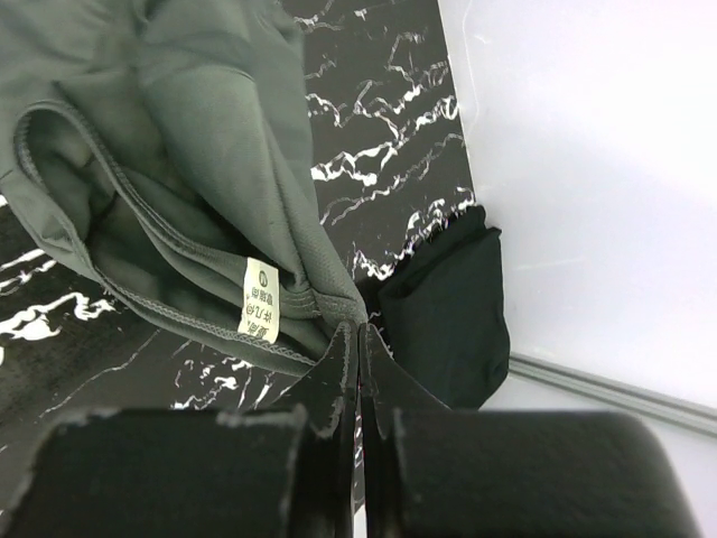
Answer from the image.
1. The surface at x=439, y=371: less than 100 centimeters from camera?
yes
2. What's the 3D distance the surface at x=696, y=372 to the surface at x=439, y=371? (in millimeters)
314 millimeters
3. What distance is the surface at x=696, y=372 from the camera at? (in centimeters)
53.4 centimeters
